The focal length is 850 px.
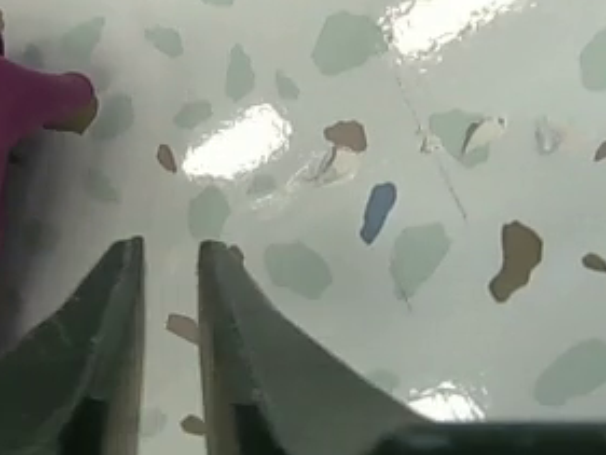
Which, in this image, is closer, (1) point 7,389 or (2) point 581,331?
(1) point 7,389

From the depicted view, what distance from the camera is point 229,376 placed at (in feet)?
0.292

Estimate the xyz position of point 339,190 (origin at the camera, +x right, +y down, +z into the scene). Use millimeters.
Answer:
(9, -10, 219)

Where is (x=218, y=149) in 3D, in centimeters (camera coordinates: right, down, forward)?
(-2.3, -2.1, 22.7)

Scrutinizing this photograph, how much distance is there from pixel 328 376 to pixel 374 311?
0.133 meters

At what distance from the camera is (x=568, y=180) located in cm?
20.2

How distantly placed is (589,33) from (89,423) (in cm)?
15.8

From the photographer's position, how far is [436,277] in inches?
8.48

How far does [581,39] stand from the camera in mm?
195

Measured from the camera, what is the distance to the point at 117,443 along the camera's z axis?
0.305ft

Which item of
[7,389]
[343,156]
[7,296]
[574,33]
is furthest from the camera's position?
[7,296]

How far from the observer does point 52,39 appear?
238mm

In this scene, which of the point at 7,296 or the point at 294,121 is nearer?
the point at 294,121

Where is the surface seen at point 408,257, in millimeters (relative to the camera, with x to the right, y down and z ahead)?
(25, 7, 217)

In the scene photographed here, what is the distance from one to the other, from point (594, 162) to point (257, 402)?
14.0 cm

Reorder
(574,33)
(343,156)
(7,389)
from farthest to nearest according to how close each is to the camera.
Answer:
(343,156) → (574,33) → (7,389)

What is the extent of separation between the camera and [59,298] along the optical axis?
0.830ft

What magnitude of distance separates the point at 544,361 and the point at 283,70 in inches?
3.69

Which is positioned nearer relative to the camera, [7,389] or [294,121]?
[7,389]

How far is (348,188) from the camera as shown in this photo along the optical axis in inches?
8.60

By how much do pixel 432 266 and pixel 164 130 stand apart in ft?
0.261

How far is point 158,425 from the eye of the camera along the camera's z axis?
0.818 ft

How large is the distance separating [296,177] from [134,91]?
5.3cm
